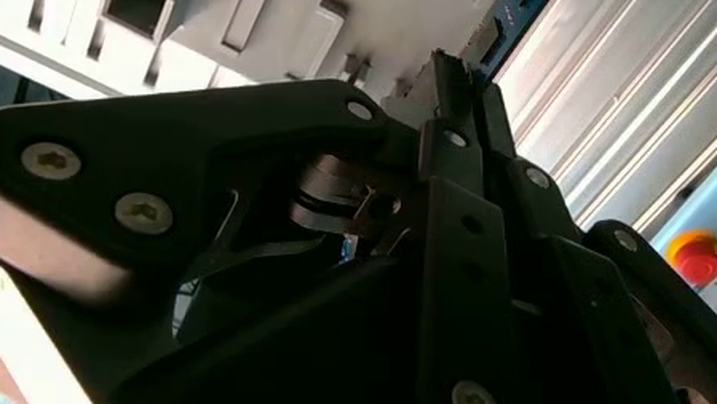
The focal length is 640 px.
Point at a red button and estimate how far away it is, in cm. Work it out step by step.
Location: (697, 261)
Endpoints: (689, 242), (707, 283)
Size in the image = sqrt((707 - 689)^2 + (283 - 242)^2) = 45 px
Real size: about 3.0 cm
Depth = focal length * real size / size in the image = 640 * 3.0 / 45 = 42.7 cm
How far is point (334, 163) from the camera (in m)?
0.112
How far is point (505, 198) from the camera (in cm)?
12.5
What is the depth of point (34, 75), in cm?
42.7
